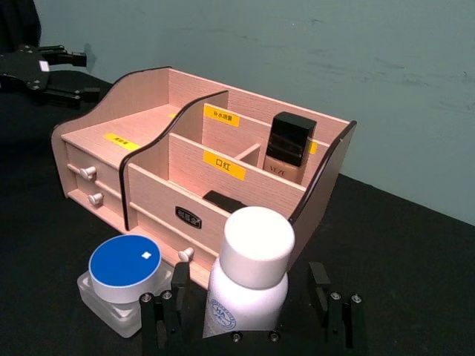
The straight-line distance between the white cap @ column 260, row 236 and the blue lid @ column 126, row 259 is 135 mm.
From the lens, the blue lid is about 226 mm away.
Width-wise, the blue lid comes in at 53 mm.
The span of the white cap @ column 260, row 236 from edge to edge is 31 mm.
